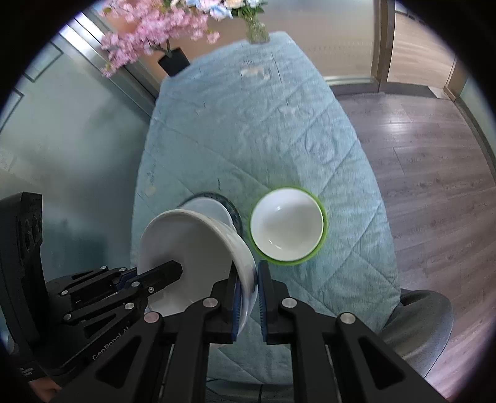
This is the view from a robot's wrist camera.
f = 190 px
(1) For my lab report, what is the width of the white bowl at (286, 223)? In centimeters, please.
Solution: around 11 cm
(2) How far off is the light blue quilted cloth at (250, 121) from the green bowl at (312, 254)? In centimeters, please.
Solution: around 34 cm
